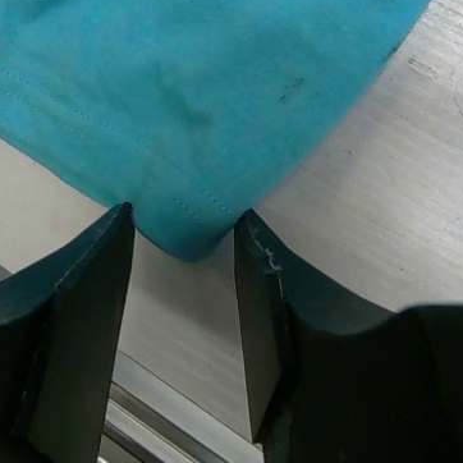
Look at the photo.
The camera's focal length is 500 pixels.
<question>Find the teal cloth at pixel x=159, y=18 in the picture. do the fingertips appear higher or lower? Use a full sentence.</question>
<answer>The fingertips are lower in the picture.</answer>
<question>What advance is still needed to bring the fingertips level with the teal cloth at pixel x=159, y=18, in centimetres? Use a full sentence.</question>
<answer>Projected onto the approach axis, the distance from the fingertips to the teal cloth at pixel x=159, y=18 comes to 4.5 cm.</answer>
